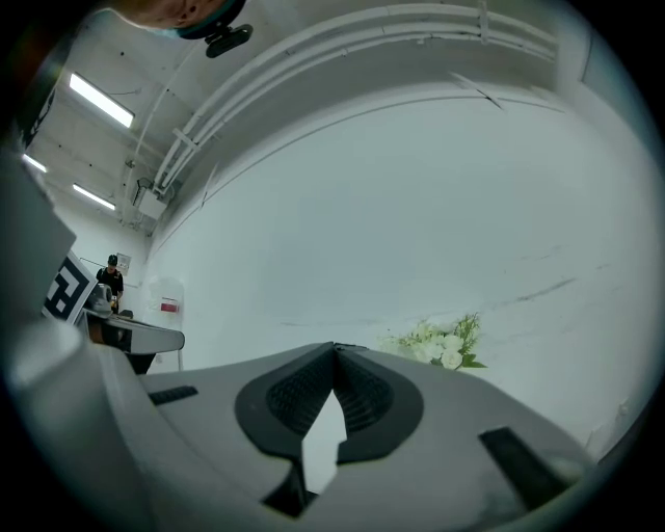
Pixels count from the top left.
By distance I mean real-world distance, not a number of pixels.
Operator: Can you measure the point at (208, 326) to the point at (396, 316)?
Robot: 1.007 m
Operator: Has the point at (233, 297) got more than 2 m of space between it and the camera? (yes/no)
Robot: no
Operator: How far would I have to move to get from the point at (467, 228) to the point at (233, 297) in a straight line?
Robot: 1.021 m
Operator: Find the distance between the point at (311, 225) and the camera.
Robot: 0.633 m
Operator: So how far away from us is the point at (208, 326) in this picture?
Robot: 0.752 m
